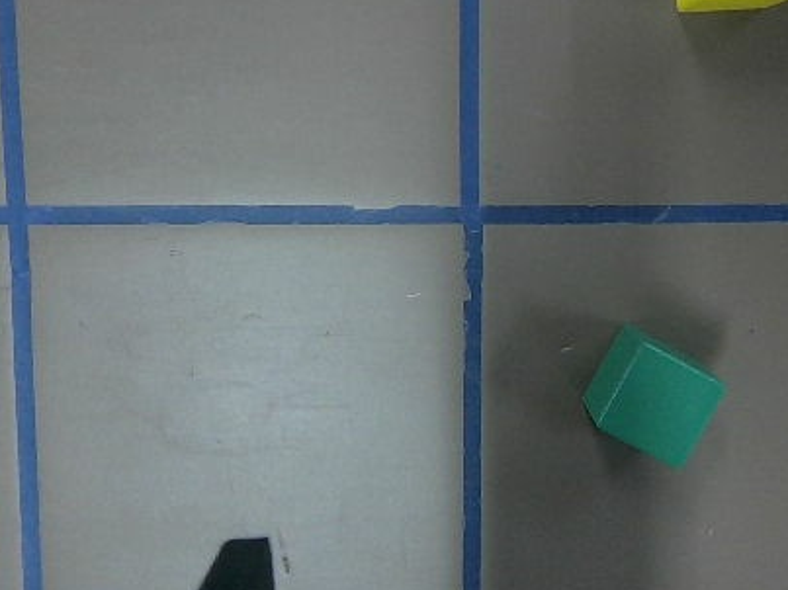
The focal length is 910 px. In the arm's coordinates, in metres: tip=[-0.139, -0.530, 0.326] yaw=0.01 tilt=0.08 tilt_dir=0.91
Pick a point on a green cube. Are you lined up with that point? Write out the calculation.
Green cube: pixel (656, 395)
Going straight down, the gripper lands at: (472, 302)
Offset right in the image ≈ 0.089 m
Offset up in the image ≈ -0.042 m
Image right, in the arm's axes = (cos(yaw), sin(yaw)) = (cos(0.01), sin(0.01)) = (1.000, 0.010)
Image up, in the arm's axes = (-sin(yaw), cos(yaw)) = (-0.010, 1.000)
Move = offset right × image right + offset up × image up = 0.089 × (1.000, 0.010) + (-0.042) × (-0.010, 1.000) = (0.089, -0.041) m
Target = tip + move = (-0.139, -0.530) + (0.089, -0.041) = (-0.050, -0.571) m
Length of the move = √(0.089² + (-0.041)²) = 0.098 m
Lined up (within 0.02 m)? 0.098 ≥ 0.02, so no
